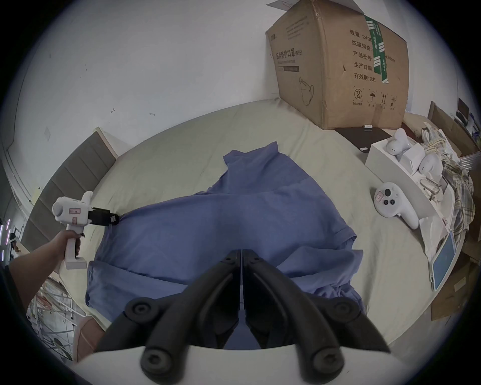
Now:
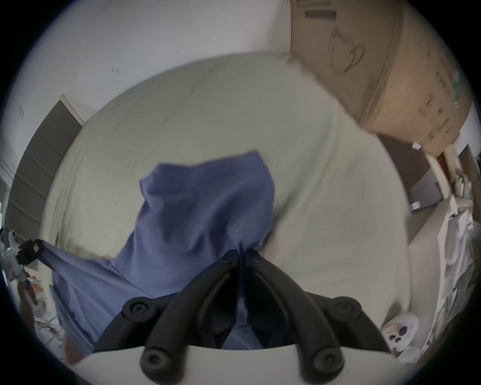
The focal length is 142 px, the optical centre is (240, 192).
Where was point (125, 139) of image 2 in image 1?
[193, 152]
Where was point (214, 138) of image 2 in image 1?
[252, 144]
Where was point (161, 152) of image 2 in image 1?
[226, 152]
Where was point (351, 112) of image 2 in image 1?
[316, 123]
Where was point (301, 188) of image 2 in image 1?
[293, 152]
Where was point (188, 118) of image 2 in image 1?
[234, 139]
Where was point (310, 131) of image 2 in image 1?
[294, 136]
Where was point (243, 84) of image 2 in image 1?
[257, 122]
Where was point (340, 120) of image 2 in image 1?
[309, 128]
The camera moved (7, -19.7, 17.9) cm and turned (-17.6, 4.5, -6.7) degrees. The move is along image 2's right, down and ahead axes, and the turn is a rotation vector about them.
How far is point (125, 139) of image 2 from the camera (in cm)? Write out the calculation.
In image 1: (193, 152)
Lens distortion: too large to triangulate
Depth by eye ≈ 23.4 cm
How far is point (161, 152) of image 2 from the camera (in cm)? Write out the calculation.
In image 1: (226, 152)
Lens distortion: too large to triangulate
Depth by eye ≈ 19.4 cm
